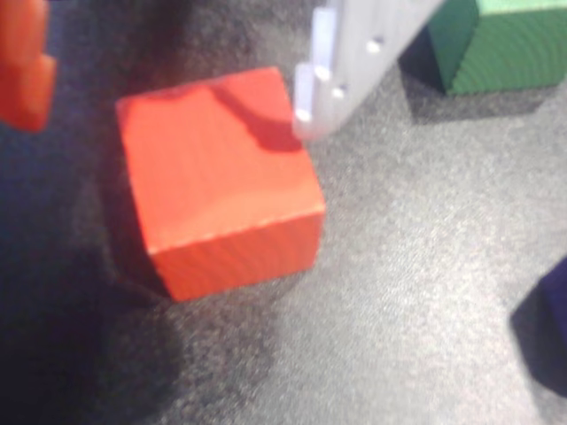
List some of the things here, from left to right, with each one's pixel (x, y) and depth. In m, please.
1. red wooden cube: [226, 196], 0.101 m
2. green wooden block: [479, 46], 0.128 m

